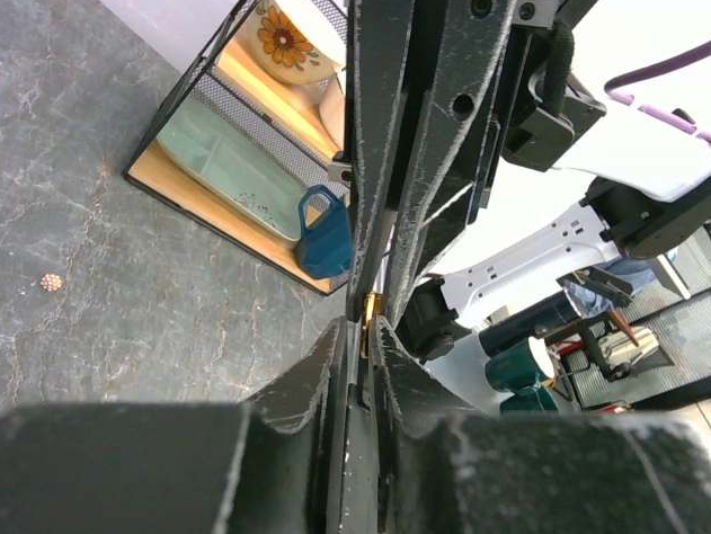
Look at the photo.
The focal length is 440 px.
Operator: Tell me the distance between the camera and point (139,345).
Robot: 38.4 centimeters
Operator: Please tell me the depth of point (53,52) as seen from the camera.
Robot: 48.7 centimeters
Operator: From this vantage point, how far off is point (273,109)?
Robot: 43.2 centimeters
Operator: What's the z-distance of point (245,81) from the camera?
Robot: 41.9 centimeters
Operator: In this picture, how far from the camera is point (311,198)?
Robot: 65.6 centimeters
